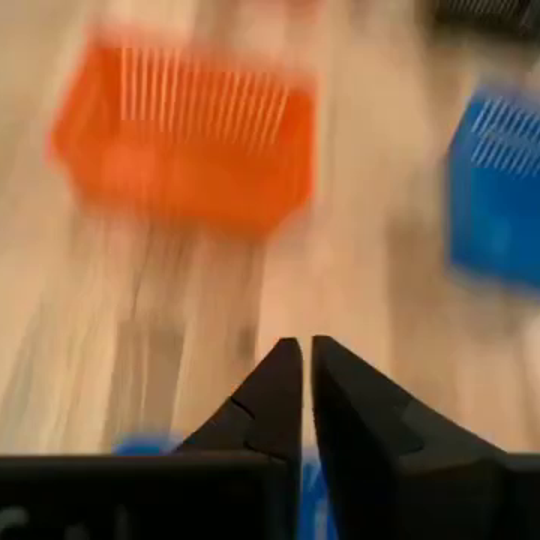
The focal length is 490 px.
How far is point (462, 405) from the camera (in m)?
0.31
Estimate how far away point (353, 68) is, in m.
0.44
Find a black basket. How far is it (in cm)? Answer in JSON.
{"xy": [513, 23], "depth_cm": 48.4}
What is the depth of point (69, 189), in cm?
32.1
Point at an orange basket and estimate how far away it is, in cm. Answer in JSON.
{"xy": [183, 137], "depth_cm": 35.6}
